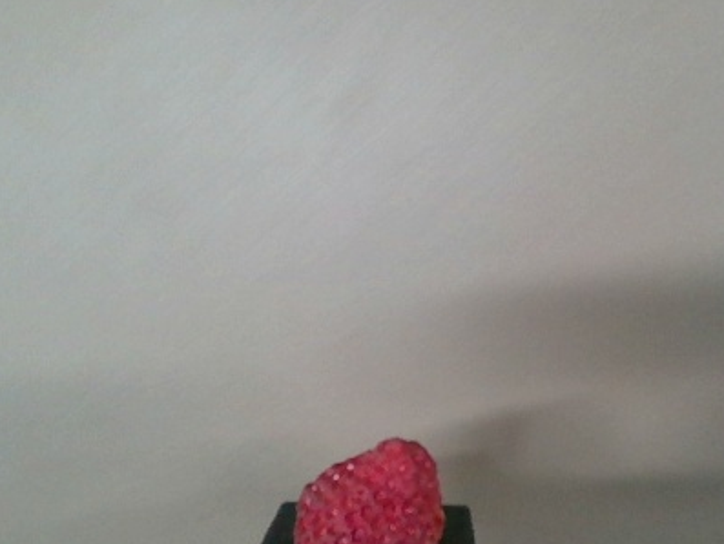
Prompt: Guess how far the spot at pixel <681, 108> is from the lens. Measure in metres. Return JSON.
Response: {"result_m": 0.181}

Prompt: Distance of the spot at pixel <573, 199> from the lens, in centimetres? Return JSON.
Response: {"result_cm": 18.9}

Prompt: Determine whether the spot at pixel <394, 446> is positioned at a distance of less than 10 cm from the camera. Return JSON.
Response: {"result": false}

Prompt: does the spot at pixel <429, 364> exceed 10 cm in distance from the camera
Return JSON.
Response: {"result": true}

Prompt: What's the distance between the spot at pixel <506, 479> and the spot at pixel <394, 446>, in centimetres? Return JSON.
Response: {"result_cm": 7.5}

